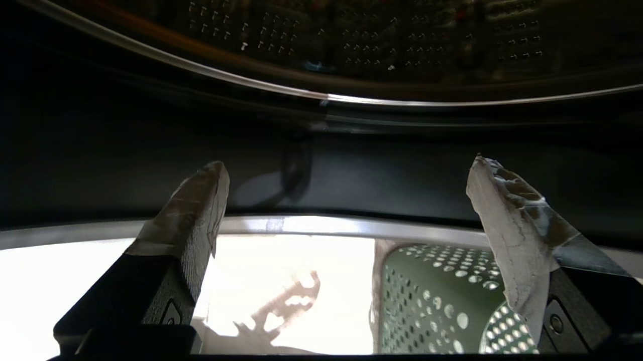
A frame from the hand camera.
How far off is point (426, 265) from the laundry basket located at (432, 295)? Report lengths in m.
0.057 meters

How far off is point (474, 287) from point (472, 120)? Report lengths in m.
0.316 meters

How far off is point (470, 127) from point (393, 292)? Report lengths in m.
0.491 meters

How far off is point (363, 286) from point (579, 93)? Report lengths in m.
0.581 meters

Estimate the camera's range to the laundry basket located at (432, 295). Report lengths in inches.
20.4 inches

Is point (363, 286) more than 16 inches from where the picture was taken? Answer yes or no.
yes

